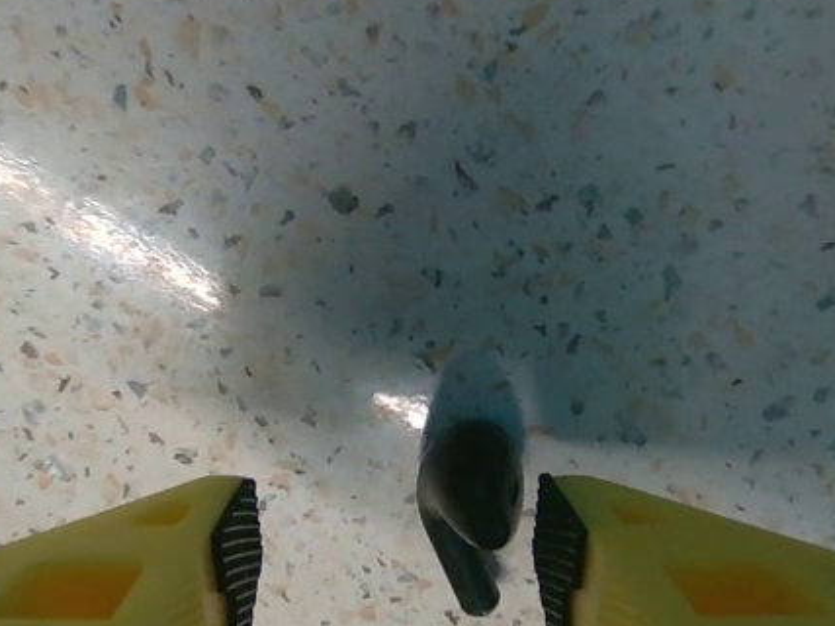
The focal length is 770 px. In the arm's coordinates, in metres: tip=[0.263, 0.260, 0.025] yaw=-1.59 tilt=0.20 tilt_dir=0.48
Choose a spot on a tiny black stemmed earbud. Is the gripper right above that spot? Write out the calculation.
Tiny black stemmed earbud: at (470, 493)
Spot straight below the gripper: (405, 447)
Gap right in the image ≈ 0.009 m
Gap up in the image ≈ 0.001 m
Image right, in the arm's axes = (cos(yaw), sin(yaw)) = (cos(-1.59), sin(-1.59)) = (-0.019, -1.000)
Image up, in the arm's axes = (-sin(yaw), cos(yaw)) = (1.000, -0.019)
Move = gap right × image right + gap up × image up = 0.009 × (-0.019, -1.000) + 0.001 × (1.000, -0.019) = (0.001, -0.009) m
Target = tip + move = (0.263, 0.260) + (0.001, -0.009) = (0.264, 0.251) m
Length of the move = √(0.001² + (-0.009)²) = 0.009 m
Lined up (within 0.02 m)? 0.009 < 0.02, so yes
